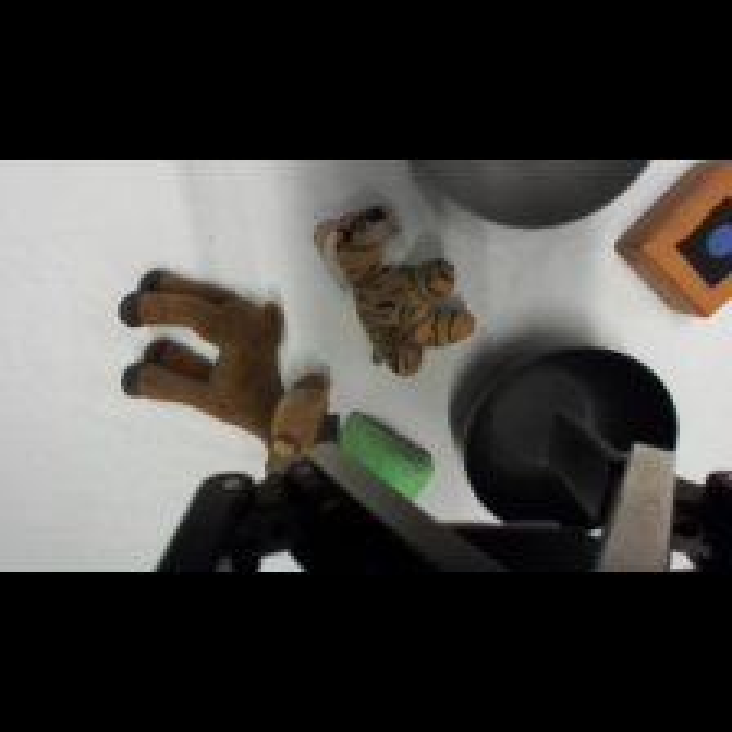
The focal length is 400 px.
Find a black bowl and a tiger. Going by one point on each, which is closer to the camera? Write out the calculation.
Black bowl: at (524, 419), depth ≈ 39.1 cm
Tiger: at (397, 295), depth ≈ 27.3 cm
Compare the depths: 27.3 < 39.1
Closer: tiger
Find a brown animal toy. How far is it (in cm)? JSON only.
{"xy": [246, 364], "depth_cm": 32.8}
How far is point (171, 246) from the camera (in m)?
0.347
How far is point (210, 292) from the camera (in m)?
0.344
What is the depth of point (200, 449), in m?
0.405
